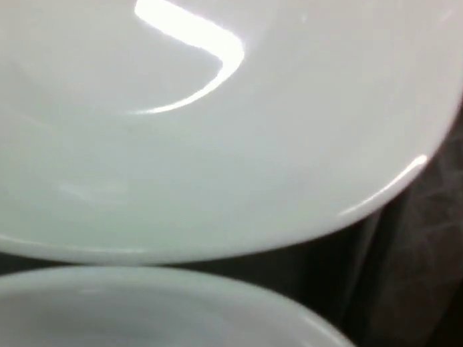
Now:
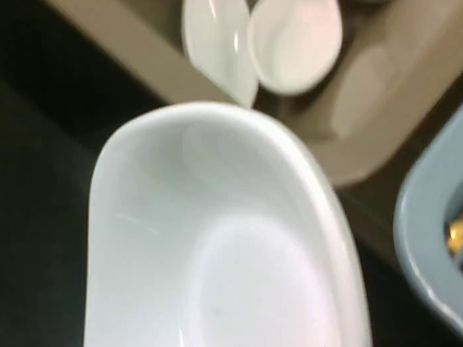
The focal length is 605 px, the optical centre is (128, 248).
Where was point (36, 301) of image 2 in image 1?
out of view
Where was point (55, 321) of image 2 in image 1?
out of view
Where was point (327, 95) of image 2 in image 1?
out of view
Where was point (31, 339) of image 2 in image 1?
out of view
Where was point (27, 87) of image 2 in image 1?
out of view
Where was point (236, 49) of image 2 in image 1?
out of view
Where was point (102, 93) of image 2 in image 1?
out of view
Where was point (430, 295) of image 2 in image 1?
out of view
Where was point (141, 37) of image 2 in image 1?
out of view
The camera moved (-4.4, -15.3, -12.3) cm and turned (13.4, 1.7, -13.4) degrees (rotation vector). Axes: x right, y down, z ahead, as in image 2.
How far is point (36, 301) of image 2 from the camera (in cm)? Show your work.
Match in image 1: out of view, so can't triangulate
Depth by eye ≈ 29.9 cm
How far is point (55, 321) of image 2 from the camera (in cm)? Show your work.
Match in image 1: out of view, so can't triangulate
Depth by eye ≈ 29.8 cm
